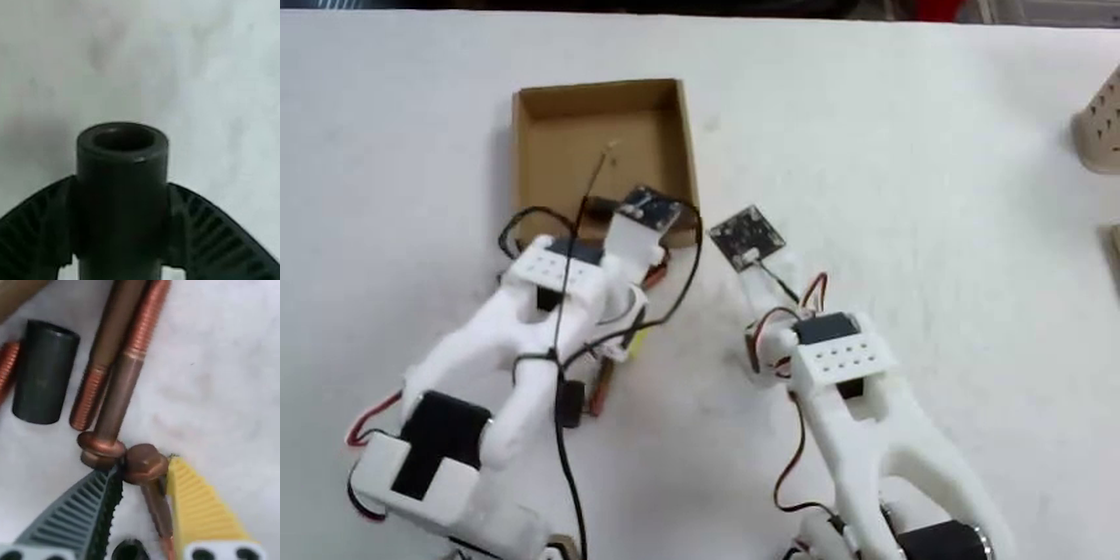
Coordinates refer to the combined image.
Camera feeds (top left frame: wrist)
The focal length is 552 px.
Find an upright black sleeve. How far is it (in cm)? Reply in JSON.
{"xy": [123, 184], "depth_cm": 11.3}
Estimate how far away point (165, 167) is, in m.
0.119
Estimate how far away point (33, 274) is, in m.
0.098
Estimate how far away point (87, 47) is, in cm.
14.0
